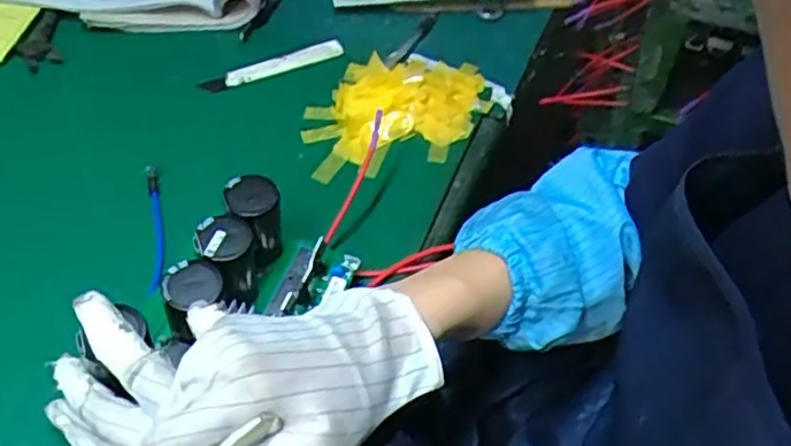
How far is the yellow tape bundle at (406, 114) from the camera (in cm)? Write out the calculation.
Endpoints: (302, 141), (491, 102)
True size ≈ 15.5 cm
Size in the image = √((491 − 302)² + (141 − 102)²) = 193 px
Focal length ≈ 700 px
Distance = focal length × true size ÷ size in the image = 700 × 15.5 ÷ 193 = 56.2 cm
